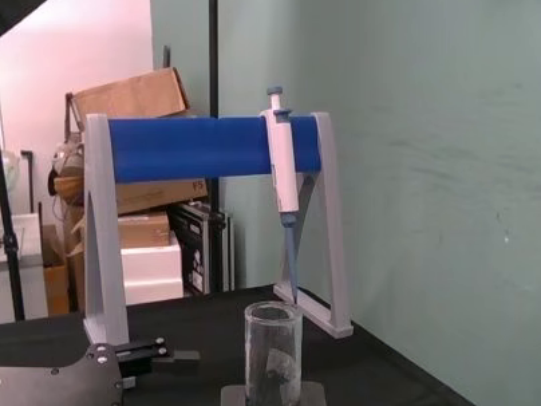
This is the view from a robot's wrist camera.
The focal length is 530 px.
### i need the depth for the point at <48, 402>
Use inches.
12.4 inches.

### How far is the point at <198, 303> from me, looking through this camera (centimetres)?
76.5 centimetres.

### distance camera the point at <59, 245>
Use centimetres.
224.6 centimetres.

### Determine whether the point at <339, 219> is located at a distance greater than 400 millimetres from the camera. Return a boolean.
True

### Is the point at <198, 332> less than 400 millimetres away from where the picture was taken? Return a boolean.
False

